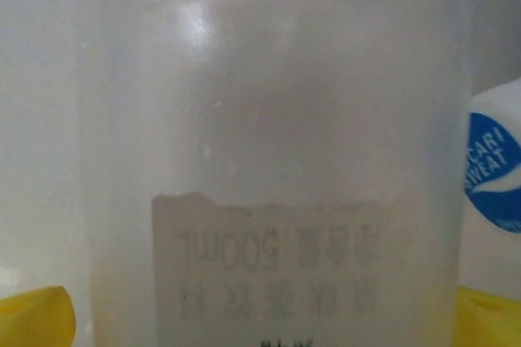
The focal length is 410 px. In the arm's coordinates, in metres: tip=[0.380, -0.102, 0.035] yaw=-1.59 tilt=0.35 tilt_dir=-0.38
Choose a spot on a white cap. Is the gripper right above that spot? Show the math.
White cap: pixel (517, 159)
Where the gripper would land: (239, 277)
Error right in the image ≈ 0.043 m
Error up in the image ≈ 0.037 m
Image right, in the arm's axes = (cos(yaw), sin(yaw)) = (cos(-1.59), sin(-1.59)) = (-0.019, -1.000)
Image up, in the arm's axes = (-sin(yaw), cos(yaw)) = (1.000, -0.019)
Move = error right · image right + error up · image up = 0.043 · (-0.019, -1.000) + 0.037 · (1.000, -0.019) = (0.036, -0.044) m
Goal = tip + move = (0.380, -0.102) + (0.036, -0.044) = (0.416, -0.146) m
Distance to move = √(0.036² + (-0.044)²) = 0.057 m
Lined up (within 0.02 m)? 0.057 ≥ 0.02, so no
